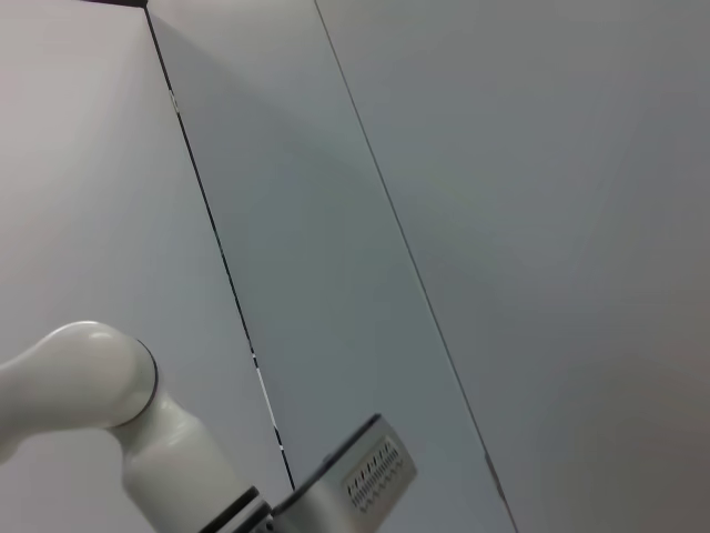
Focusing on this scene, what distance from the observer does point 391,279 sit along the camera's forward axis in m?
0.778

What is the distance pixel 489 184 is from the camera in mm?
654

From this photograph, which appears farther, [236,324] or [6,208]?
[236,324]

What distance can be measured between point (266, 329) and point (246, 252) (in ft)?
0.396

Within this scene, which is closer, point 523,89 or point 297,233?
point 523,89

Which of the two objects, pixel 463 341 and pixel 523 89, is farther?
pixel 463 341

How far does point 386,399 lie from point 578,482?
25.8cm

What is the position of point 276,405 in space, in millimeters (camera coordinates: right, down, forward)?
(-129, 207, 1008)

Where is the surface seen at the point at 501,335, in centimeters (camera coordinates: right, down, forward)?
(13.8, 6.7, 66.5)

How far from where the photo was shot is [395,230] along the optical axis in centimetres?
76.3

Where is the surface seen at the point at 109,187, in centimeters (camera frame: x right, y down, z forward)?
(-37.9, -12.1, 101.3)

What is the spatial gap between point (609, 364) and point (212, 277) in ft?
2.144

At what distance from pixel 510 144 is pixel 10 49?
2.587 ft

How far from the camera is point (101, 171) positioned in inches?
39.96

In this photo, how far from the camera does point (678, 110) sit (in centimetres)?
51.6

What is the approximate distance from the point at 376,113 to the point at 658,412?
1.393 feet

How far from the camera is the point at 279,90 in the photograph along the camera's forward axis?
0.903 meters

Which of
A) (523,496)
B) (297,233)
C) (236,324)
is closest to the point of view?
(523,496)

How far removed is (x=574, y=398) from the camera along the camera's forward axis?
61.1 cm

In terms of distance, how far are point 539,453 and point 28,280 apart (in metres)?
0.683

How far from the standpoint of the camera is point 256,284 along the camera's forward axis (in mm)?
1010

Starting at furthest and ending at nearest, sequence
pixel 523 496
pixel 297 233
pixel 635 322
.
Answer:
1. pixel 297 233
2. pixel 523 496
3. pixel 635 322

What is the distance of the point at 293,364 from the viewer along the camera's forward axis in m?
0.960
